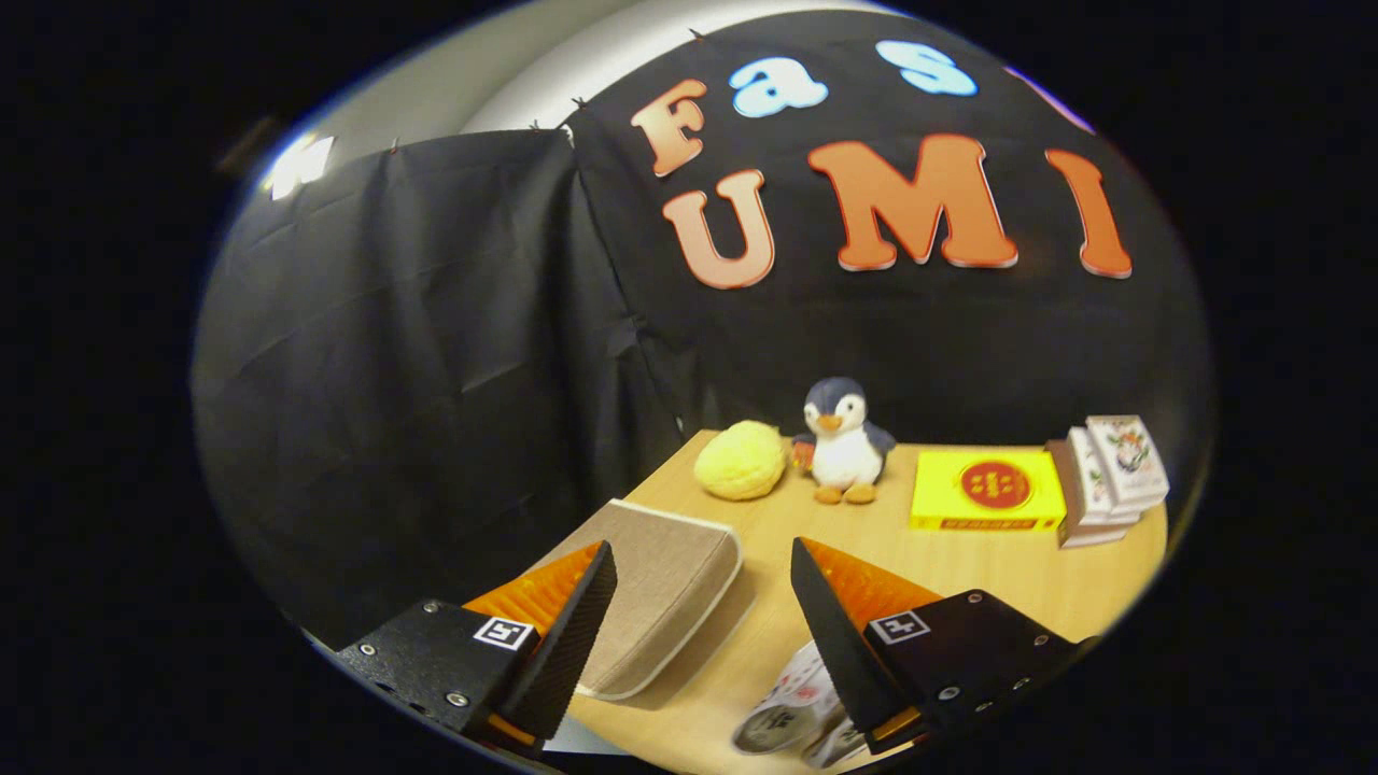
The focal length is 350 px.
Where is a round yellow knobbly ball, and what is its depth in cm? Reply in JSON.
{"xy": [740, 461], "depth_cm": 58.1}
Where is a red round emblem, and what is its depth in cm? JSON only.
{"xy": [987, 491], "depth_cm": 38.9}
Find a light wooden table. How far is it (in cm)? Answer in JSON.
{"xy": [968, 559], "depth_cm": 32.9}
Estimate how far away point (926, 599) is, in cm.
7.7
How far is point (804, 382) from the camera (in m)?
0.830
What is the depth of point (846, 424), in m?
0.512
